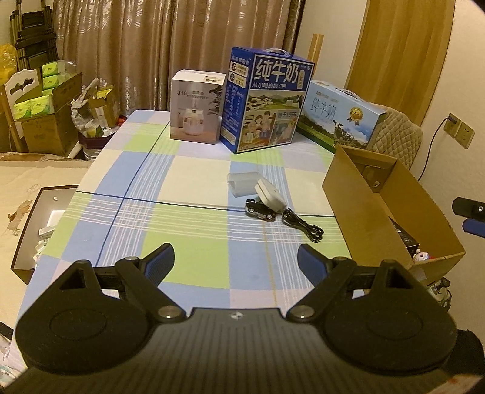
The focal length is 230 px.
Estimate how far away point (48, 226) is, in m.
0.579
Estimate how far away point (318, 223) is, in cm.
45.9
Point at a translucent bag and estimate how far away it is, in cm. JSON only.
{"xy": [242, 183], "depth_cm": 48.6}
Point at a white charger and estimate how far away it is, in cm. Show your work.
Position in the image: (270, 191)
Opposite edges: (258, 180), (282, 212)
Apparent size = sqrt((282 - 258)^2 + (212 - 180)^2) = 40 px
Real size: about 8.1 cm
Distance from the camera = focal length * real size / apparent size = 230 * 8.1 / 40 = 46.6 cm
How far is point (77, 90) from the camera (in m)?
0.963
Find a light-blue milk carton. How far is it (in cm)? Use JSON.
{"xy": [339, 116], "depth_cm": 64.3}
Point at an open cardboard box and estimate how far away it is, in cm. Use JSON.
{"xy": [373, 224], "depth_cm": 33.8}
